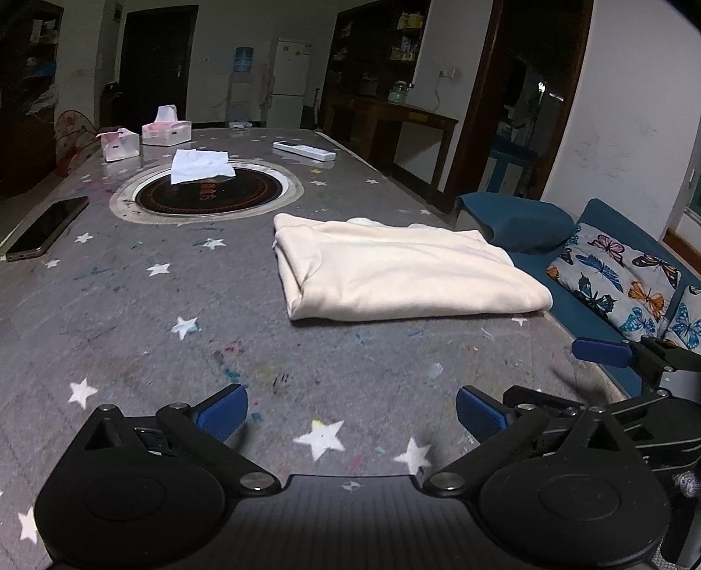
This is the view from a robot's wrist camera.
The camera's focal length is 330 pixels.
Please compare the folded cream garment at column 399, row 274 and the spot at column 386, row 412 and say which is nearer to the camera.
spot at column 386, row 412
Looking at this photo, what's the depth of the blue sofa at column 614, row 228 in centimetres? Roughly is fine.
116
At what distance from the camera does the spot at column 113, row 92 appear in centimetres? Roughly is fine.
254
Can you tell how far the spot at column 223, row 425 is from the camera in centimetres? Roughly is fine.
11
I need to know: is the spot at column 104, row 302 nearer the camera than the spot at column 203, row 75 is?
Yes.
